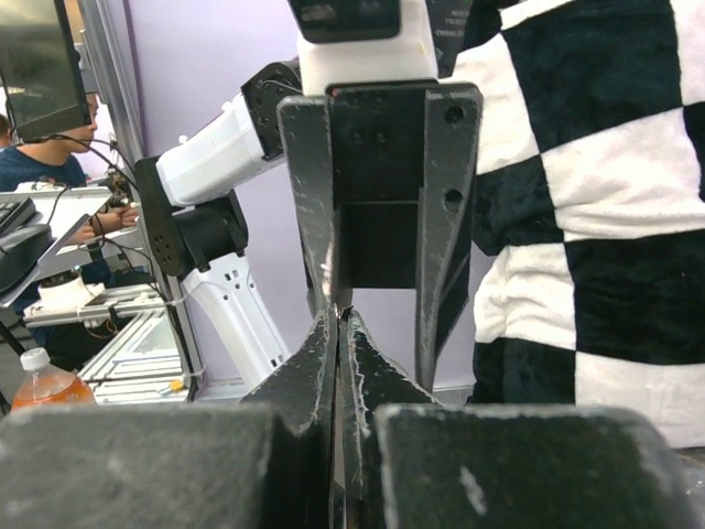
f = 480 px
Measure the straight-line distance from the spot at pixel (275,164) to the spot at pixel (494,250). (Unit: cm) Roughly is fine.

38cm

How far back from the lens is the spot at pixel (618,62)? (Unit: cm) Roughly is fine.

50cm

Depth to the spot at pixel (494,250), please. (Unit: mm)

658mm

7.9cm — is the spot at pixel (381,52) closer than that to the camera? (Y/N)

N

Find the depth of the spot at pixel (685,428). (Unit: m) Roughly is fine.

0.56m

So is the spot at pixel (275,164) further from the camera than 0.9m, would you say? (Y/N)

N

